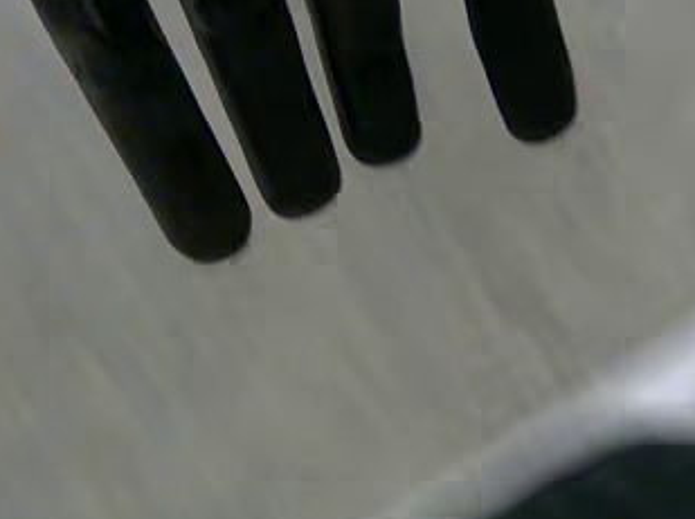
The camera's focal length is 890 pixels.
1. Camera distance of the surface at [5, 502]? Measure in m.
Maybe 0.634 m.
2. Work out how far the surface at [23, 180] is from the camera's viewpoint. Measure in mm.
Roughly 636 mm.
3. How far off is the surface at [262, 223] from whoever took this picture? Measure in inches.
About 26.2 in.
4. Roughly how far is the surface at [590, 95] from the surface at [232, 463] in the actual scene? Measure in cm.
They're about 40.4 cm apart.
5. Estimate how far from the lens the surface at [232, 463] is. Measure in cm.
Its depth is about 66.1 cm.
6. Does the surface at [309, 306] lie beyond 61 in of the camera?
no
